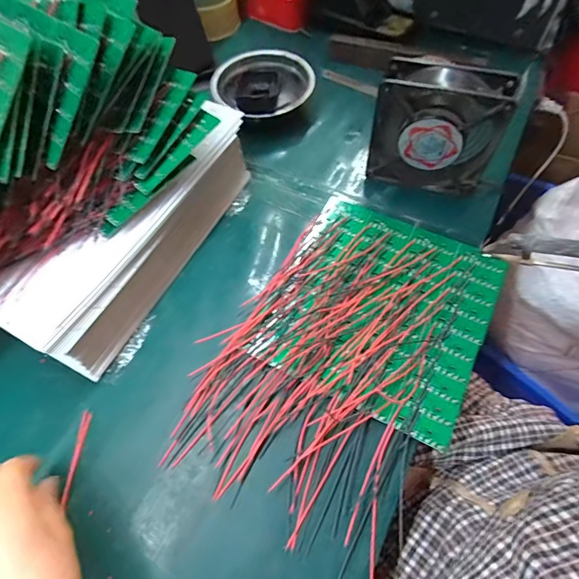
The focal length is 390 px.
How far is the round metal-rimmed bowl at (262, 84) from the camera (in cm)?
50.4
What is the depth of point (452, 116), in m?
0.380
